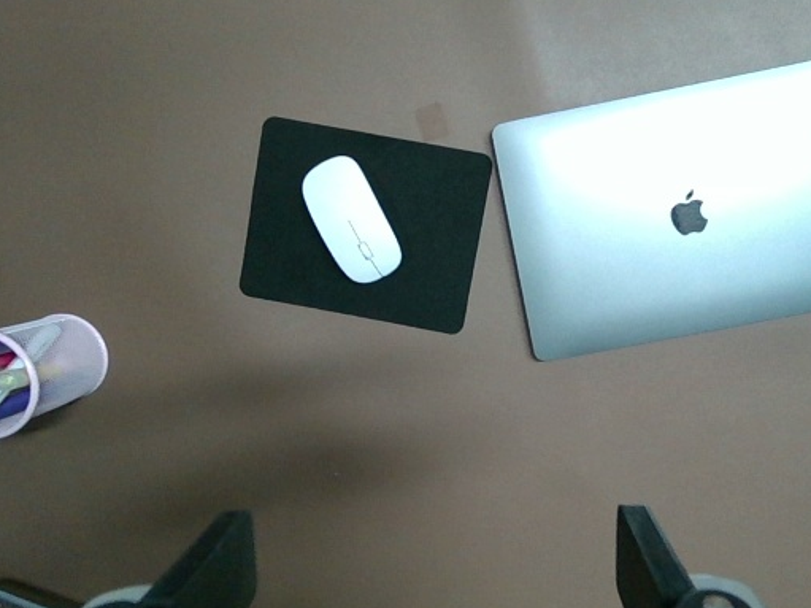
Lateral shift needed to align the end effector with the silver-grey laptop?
right by 19.2 cm
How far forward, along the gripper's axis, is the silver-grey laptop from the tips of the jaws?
around 37.4 cm
